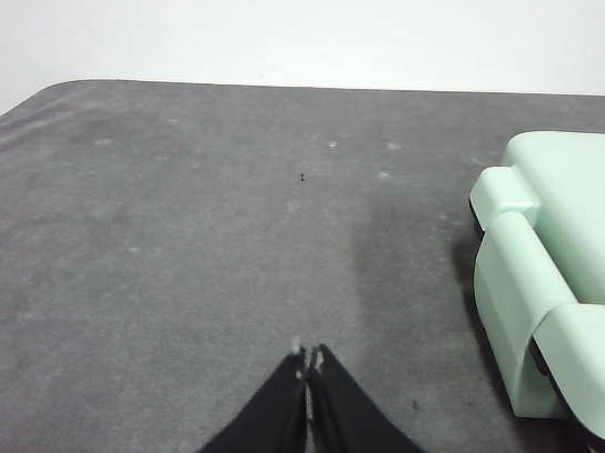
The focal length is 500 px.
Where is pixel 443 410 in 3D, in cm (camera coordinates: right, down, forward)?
(6.9, 9.0, 24.5)

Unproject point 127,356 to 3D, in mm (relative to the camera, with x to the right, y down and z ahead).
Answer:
(-94, 71, 272)

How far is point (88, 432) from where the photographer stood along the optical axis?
233 millimetres

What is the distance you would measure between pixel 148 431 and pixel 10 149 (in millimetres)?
382

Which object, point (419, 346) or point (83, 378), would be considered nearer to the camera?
point (83, 378)

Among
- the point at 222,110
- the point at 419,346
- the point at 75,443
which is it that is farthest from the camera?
the point at 222,110

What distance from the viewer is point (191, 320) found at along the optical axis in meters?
0.297

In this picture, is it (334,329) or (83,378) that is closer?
(83,378)

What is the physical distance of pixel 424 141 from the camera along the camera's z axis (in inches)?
21.09

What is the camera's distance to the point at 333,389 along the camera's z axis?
0.095m

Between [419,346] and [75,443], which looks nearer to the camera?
[75,443]

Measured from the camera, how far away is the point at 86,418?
0.240 meters

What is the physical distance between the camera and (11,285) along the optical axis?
1.058 ft

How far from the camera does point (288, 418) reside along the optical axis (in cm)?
8.6

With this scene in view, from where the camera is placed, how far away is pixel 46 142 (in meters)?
0.516

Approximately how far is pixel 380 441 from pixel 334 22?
0.641 metres

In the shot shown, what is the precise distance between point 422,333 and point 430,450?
7.5 centimetres

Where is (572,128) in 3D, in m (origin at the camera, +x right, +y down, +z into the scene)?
(0.305, -0.111, 0.573)

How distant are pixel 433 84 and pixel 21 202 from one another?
1.689 feet

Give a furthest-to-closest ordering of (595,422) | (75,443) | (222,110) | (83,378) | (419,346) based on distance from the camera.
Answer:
(222,110), (419,346), (83,378), (75,443), (595,422)

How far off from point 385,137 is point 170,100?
0.899ft

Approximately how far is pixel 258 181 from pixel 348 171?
8.6 centimetres

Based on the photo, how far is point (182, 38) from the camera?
0.664 meters
